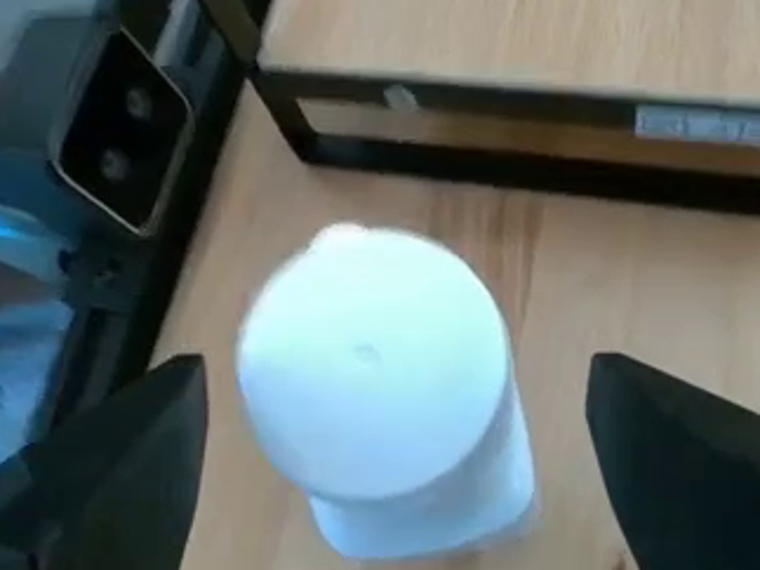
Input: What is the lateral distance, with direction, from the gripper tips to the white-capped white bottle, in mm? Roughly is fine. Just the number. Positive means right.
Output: -6
